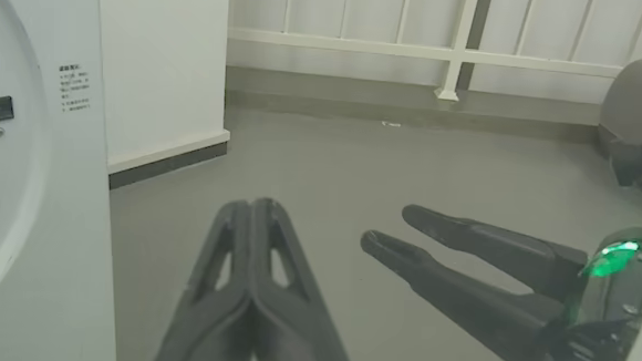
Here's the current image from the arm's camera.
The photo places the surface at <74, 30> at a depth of 0.5m.
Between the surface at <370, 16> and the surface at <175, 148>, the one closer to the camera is the surface at <175, 148>.
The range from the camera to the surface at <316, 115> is 1.9m.
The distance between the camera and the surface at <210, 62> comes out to 1.4m.
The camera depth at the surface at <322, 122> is 1.8m.
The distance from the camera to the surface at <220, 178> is 1.4m.
